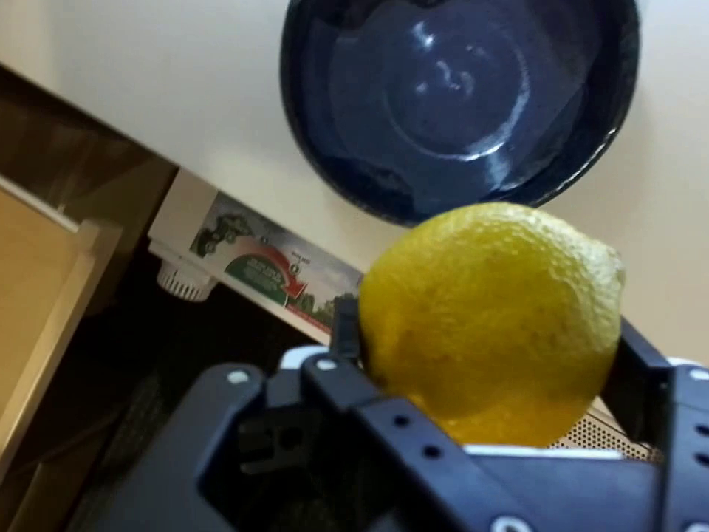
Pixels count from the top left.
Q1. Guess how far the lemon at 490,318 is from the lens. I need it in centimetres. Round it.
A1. ~12 centimetres

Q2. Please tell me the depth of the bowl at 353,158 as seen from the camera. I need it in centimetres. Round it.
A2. ~33 centimetres

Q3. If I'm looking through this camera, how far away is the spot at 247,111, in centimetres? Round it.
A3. ~37 centimetres

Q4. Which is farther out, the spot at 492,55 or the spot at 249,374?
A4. The spot at 492,55

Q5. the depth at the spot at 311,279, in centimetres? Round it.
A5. ~55 centimetres

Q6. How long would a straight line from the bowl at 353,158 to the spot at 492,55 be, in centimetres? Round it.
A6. ~10 centimetres

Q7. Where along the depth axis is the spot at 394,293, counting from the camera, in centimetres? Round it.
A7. ~13 centimetres

